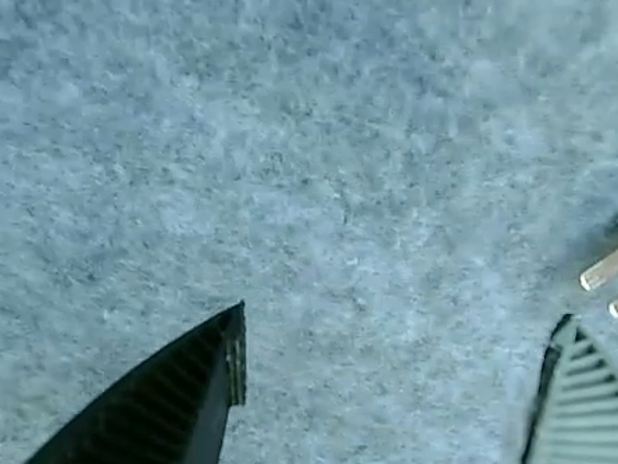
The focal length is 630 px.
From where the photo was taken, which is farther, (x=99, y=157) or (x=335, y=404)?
(x=335, y=404)

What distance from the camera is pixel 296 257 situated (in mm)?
155

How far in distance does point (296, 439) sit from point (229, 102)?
0.355ft

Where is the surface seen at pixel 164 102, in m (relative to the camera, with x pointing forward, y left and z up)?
(0.132, 0.031, 0.028)

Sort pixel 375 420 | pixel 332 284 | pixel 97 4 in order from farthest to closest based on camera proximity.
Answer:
pixel 375 420
pixel 332 284
pixel 97 4

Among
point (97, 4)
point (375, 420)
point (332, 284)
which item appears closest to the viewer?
point (97, 4)

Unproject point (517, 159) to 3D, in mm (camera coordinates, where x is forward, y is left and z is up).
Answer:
(143, -46, 16)

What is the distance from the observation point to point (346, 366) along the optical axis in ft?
0.58

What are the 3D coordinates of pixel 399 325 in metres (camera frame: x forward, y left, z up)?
(0.169, -0.024, -0.025)

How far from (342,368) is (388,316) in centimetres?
2.2

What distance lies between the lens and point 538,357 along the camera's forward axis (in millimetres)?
176

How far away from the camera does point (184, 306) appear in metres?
0.16

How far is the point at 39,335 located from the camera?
0.540 feet

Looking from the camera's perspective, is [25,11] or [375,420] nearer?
[25,11]

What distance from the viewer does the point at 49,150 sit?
0.451 ft

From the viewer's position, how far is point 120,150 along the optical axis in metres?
0.14

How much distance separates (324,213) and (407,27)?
0.150 feet

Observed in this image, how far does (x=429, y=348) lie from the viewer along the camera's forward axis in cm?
17.3

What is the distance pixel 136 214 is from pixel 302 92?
49 millimetres

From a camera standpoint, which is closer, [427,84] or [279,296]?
[427,84]

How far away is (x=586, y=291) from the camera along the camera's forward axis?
164 millimetres

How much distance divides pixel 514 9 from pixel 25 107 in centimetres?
10.2

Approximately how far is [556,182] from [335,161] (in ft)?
0.17
